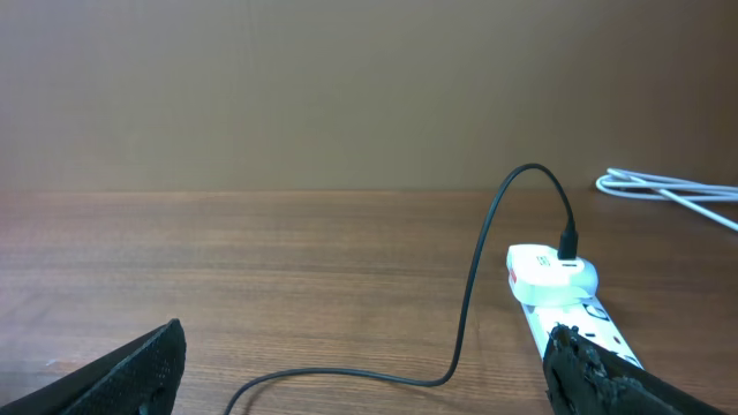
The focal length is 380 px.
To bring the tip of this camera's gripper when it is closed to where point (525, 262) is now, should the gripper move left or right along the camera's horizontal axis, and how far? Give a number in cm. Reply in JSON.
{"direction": "right", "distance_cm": 14.3}

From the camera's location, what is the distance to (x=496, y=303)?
0.369 m

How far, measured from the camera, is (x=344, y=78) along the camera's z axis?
1.842ft

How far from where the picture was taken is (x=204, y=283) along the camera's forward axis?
0.421 m

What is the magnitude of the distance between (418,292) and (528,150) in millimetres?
334

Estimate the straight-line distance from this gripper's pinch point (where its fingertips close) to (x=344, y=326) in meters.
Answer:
0.268

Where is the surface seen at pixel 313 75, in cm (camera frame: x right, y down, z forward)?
(-7.9, -19.7, 56.3)

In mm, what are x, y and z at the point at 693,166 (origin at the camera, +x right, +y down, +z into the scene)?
(508, -61, 574)

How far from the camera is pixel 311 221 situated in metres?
0.541

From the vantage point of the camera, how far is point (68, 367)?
321 millimetres

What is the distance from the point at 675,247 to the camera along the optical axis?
441 millimetres

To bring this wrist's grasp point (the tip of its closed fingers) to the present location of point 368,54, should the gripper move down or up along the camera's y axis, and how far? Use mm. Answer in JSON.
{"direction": "up", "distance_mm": 255}

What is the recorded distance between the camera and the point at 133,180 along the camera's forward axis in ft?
2.198

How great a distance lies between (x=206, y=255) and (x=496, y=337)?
352 millimetres

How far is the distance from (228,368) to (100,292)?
0.691ft

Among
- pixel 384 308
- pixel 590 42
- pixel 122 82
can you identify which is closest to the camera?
pixel 384 308

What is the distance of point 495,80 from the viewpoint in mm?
545

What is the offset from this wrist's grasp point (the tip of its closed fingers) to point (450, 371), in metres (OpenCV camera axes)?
(0.068, 0.098, 0.205)

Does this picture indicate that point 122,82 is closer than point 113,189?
Yes

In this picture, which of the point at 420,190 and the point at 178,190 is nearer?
the point at 420,190

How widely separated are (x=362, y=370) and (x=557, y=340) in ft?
0.799

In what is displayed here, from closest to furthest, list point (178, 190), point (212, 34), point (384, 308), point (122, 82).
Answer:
1. point (384, 308)
2. point (212, 34)
3. point (122, 82)
4. point (178, 190)

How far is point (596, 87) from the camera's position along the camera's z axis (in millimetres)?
537

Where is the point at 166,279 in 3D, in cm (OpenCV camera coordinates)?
(-22.9, 8.5, 42.9)

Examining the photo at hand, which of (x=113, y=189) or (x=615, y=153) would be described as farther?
(x=113, y=189)

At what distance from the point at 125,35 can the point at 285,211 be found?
35.8 centimetres

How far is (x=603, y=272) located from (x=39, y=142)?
0.888m
